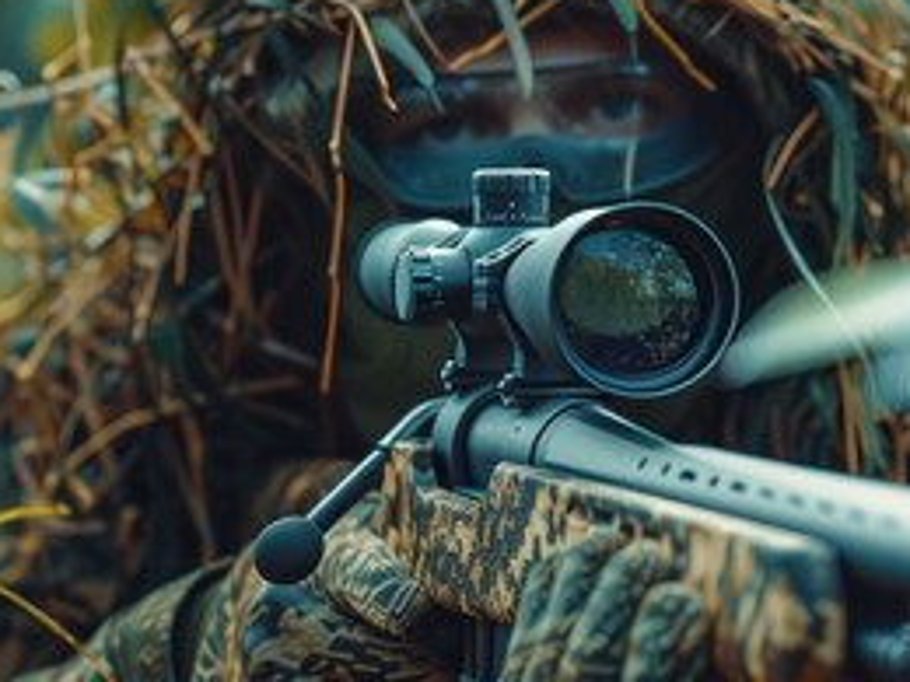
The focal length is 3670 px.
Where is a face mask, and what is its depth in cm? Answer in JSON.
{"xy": [547, 134], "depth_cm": 146.3}
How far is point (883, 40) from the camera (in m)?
1.539
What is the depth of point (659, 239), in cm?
123.9
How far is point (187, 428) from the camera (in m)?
1.586
